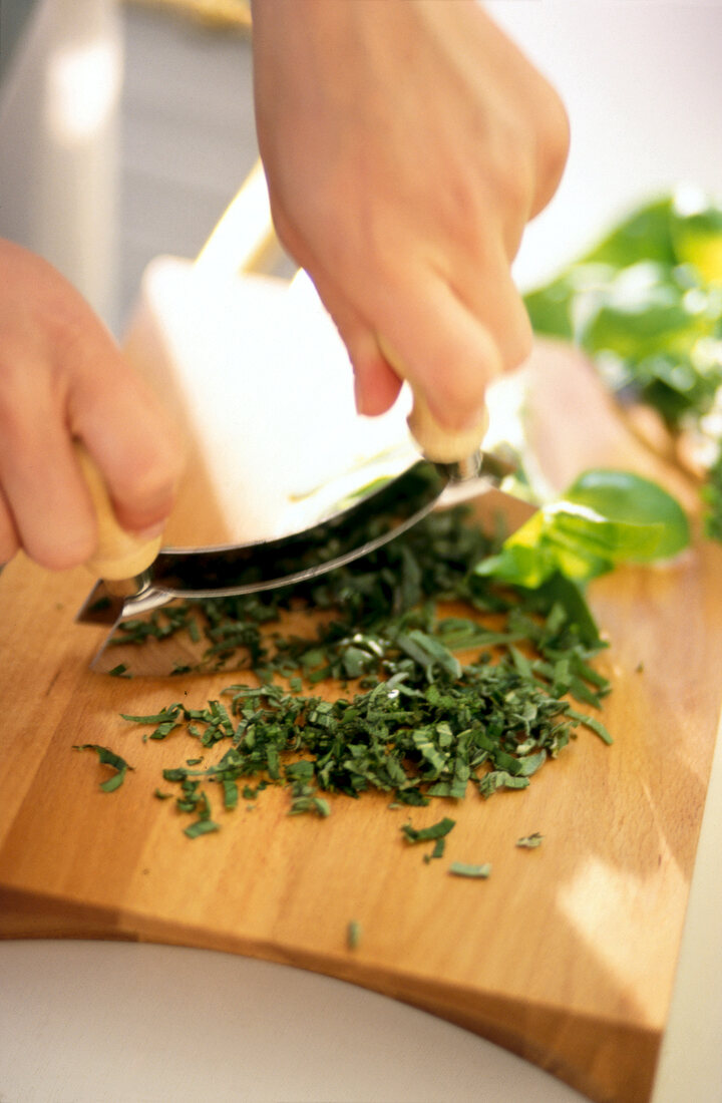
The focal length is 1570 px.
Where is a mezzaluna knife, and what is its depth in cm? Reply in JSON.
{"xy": [265, 560], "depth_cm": 64.1}
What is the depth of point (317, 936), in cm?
53.7
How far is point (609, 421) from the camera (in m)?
0.798
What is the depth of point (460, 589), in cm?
66.1
